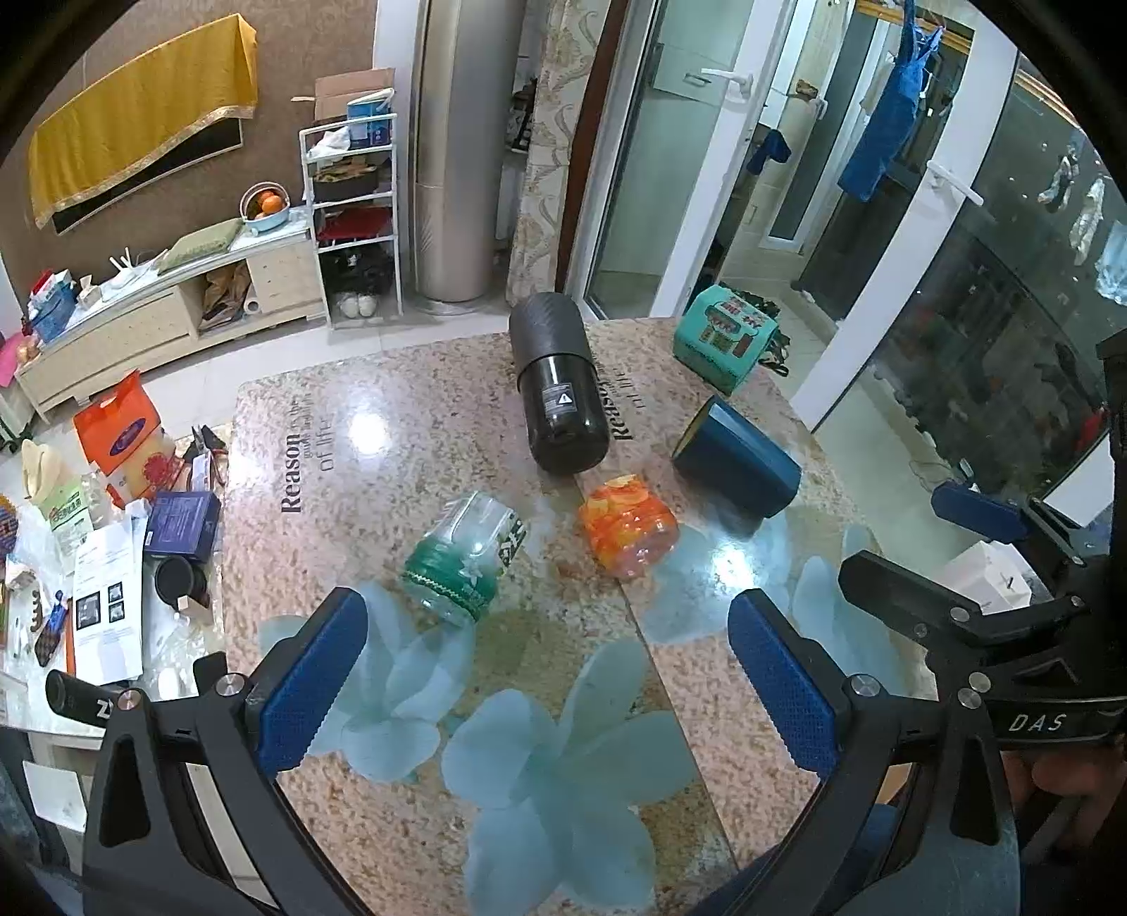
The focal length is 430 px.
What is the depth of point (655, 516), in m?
0.298
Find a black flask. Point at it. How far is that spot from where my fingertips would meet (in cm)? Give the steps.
Where the fingertips would meet: pixel (553, 581), depth ≈ 13.1 cm
Black flask: pixel (557, 382), depth ≈ 35.3 cm
Forward = object depth - fingertip depth = 35.3 - 13.1 = 22.2 cm
Right of the fingertips ≈ 0.3 cm
Down from the fingertips ≈ -10.5 cm
Straight-line distance = √(forward² + right² + down²) = √(22.2² + 0.3² + (-10.5)²) = 24.6 cm
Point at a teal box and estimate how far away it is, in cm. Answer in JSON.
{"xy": [722, 335], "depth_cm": 42.8}
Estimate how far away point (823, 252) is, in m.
2.014
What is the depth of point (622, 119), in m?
1.095
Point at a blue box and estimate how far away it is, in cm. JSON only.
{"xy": [197, 506], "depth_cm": 87.8}
